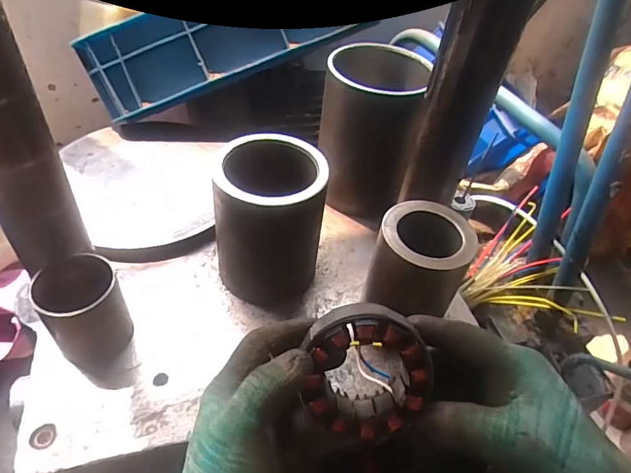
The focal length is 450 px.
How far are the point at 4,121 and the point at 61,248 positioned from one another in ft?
0.413

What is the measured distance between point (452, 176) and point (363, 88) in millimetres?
140

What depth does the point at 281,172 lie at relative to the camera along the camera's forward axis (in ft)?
1.407

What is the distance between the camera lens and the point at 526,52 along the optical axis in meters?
1.126

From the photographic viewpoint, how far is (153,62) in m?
0.622

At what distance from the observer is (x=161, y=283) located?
0.504 metres

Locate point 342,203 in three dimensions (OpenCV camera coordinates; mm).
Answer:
(37, -46, 611)

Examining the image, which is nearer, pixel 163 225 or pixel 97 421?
pixel 97 421

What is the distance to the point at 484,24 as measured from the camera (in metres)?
0.374

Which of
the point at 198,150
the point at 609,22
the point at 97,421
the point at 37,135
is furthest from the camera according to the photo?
the point at 198,150

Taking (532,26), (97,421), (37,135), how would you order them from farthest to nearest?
(532,26), (97,421), (37,135)

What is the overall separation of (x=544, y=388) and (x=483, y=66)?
0.275 meters

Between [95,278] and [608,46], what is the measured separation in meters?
0.553

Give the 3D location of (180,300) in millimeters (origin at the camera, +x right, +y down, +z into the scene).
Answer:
(-150, 71, 494)

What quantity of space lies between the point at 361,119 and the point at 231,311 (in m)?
0.275

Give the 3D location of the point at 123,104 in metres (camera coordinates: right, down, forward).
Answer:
(-0.272, -0.187, 0.631)

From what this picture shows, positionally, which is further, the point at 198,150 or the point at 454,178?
the point at 198,150

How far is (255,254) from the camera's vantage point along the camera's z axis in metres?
0.454

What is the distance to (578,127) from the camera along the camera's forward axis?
512 millimetres

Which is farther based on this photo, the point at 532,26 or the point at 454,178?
the point at 532,26

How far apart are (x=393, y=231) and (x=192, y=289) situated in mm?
240

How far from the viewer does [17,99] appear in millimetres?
323

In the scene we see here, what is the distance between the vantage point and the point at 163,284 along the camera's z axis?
0.504 metres
